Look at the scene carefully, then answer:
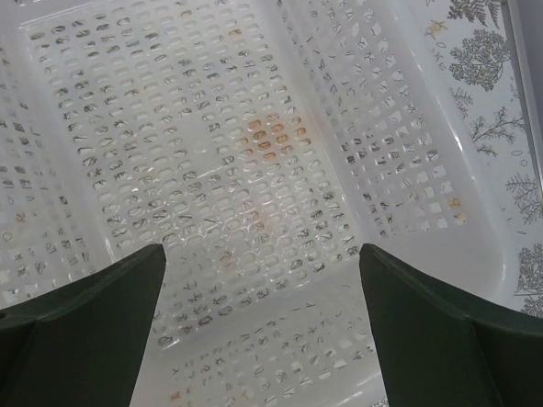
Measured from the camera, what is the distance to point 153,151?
27.9 centimetres

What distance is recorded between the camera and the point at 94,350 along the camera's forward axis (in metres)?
0.089

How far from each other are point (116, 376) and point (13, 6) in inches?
11.98

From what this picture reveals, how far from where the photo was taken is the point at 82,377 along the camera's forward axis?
0.273 feet

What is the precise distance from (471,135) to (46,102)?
357 millimetres

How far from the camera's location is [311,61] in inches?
11.39

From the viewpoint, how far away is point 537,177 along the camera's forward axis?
0.335m

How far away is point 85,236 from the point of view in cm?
25.3

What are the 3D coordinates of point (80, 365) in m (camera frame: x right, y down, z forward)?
(-0.045, 0.038, 0.082)

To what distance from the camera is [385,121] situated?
0.797 ft

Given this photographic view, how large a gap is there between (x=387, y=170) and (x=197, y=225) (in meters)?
0.145

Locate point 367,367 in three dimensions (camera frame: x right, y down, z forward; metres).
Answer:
(0.067, 0.115, 0.252)

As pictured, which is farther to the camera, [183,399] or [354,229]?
[354,229]

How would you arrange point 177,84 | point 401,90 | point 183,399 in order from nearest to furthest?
point 401,90
point 183,399
point 177,84

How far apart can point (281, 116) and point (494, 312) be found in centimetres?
24.2

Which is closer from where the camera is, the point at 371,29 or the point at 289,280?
the point at 371,29

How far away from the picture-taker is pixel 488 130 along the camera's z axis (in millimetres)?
332

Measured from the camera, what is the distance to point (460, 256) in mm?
223

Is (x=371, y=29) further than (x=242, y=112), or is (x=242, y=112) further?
(x=242, y=112)

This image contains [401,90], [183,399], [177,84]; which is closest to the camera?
[401,90]

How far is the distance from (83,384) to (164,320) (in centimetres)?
18.8

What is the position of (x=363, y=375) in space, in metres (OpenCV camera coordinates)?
(0.061, 0.115, 0.240)

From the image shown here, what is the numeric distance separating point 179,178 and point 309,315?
0.480ft
